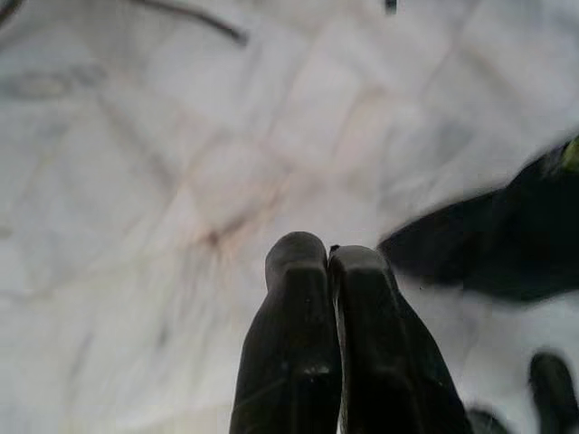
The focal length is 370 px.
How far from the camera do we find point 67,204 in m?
0.803

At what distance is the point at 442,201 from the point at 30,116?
0.938m

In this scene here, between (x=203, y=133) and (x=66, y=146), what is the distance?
318 millimetres

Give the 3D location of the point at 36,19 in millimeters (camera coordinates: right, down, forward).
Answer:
(-630, -486, 871)

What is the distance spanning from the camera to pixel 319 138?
0.782 metres

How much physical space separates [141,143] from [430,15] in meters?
0.716

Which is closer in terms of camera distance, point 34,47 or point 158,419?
point 158,419

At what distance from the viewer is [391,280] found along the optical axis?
0.073 m

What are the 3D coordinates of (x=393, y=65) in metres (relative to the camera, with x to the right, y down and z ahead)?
(0.214, -0.346, 0.814)

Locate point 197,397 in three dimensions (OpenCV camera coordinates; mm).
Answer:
(-181, 323, 663)

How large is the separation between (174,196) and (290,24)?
0.475 meters

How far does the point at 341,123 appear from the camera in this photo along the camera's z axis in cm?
79.0

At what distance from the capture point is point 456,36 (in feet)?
2.706

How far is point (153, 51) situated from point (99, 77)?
0.449 ft

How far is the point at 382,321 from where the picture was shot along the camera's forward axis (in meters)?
0.063

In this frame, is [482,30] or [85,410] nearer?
[85,410]

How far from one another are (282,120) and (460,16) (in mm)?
479

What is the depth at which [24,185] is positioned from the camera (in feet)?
2.673

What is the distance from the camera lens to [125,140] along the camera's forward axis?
0.808 m

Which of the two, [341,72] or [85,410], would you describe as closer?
[85,410]

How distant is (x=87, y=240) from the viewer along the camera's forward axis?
78.7 centimetres
